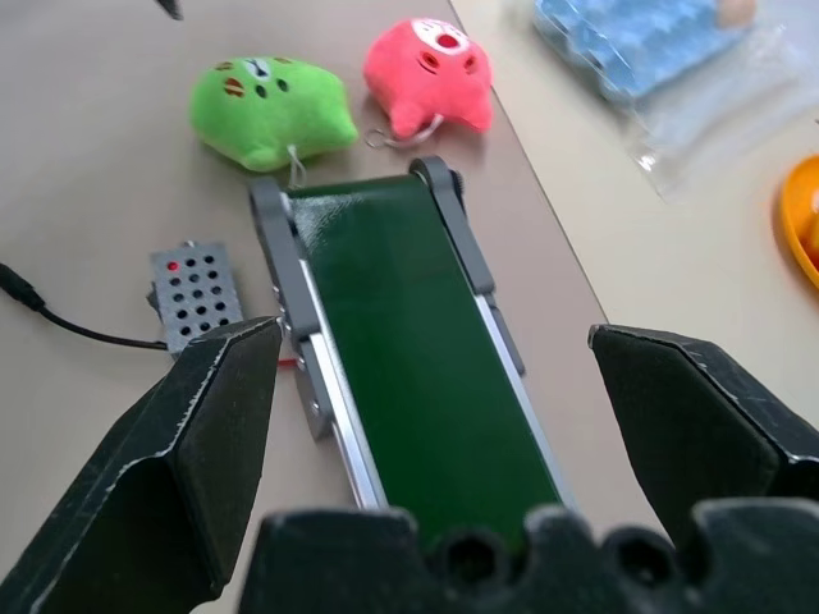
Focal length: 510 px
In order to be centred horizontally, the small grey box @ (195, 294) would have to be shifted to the right.
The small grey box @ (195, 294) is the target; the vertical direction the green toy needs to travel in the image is down.
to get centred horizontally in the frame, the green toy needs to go right.
